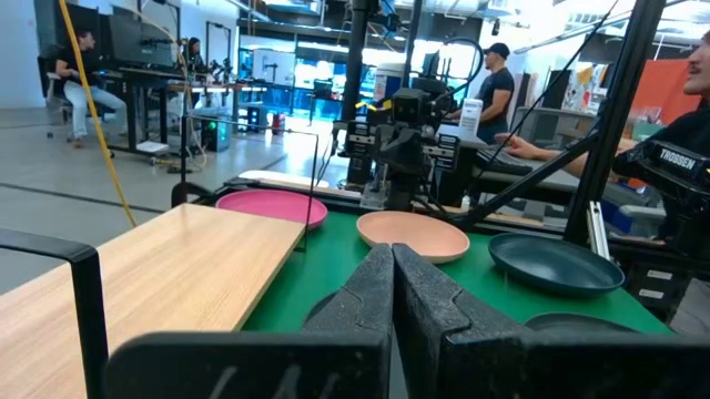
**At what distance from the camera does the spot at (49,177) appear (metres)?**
3.0

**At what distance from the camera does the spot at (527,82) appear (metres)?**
5.0

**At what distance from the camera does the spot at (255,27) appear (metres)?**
4.7

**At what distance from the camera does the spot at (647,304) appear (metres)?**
0.7

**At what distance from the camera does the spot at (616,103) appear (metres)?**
0.7

